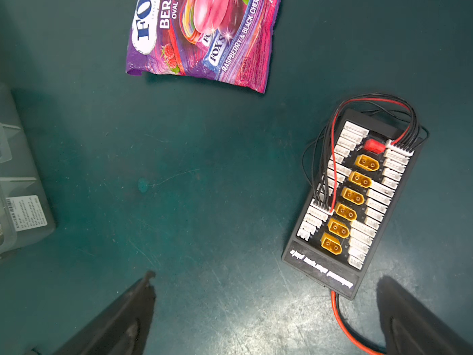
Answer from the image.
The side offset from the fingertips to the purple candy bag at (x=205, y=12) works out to 2.1 inches left.
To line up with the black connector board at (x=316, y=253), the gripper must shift right.
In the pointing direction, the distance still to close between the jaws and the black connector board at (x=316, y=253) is 3.1 inches.
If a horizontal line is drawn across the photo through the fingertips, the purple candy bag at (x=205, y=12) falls above it.
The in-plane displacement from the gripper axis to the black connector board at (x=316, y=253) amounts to 1.8 inches right and 2.6 inches down.
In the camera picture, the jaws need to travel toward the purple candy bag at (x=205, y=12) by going up.
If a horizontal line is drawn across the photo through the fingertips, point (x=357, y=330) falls below it.
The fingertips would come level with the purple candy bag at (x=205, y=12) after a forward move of 7.4 inches.
